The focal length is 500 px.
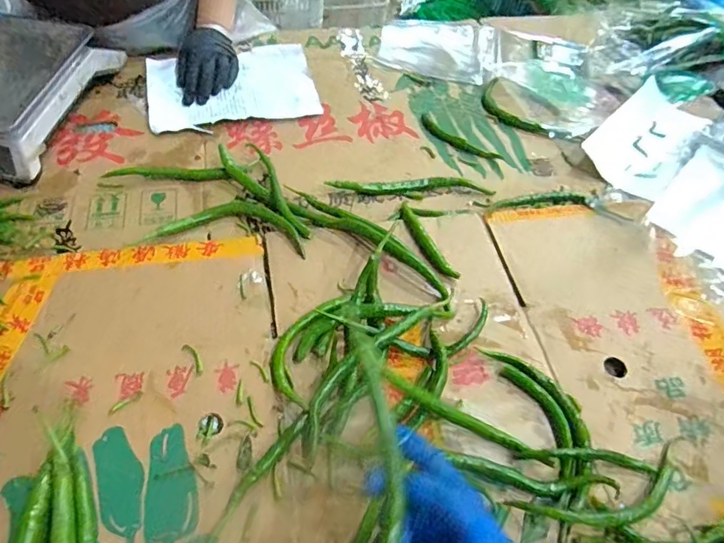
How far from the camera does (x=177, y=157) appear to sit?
28.06 inches

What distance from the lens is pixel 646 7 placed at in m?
1.09

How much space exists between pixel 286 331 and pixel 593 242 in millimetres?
419

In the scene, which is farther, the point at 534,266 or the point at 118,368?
the point at 534,266

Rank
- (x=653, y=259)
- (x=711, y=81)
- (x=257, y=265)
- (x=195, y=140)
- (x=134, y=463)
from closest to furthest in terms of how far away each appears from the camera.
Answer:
(x=134, y=463) → (x=257, y=265) → (x=653, y=259) → (x=195, y=140) → (x=711, y=81)

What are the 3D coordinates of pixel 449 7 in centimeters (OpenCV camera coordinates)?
(22.9, -70.4, 135.5)

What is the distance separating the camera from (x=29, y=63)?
0.67 m

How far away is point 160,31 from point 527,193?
25.66 inches

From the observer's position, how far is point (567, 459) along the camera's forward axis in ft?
1.63

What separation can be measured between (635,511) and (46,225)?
0.72 meters

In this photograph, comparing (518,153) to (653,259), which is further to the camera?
(518,153)

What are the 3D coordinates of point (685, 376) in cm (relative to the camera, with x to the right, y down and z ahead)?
(35.1, 11.5, 57.4)

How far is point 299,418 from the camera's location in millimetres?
489

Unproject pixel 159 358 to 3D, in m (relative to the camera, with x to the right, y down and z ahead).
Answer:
(-0.217, 0.093, 0.518)

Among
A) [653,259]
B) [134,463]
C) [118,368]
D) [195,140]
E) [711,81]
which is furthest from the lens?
[711,81]

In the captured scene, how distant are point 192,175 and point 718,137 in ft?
2.55

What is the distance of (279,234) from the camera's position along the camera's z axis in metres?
0.63

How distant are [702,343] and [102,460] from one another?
2.142ft

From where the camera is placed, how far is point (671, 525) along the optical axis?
0.48 meters

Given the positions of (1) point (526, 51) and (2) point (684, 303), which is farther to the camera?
(1) point (526, 51)

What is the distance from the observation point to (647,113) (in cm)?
85.5

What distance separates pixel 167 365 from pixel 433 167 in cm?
46.3

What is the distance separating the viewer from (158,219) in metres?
0.64
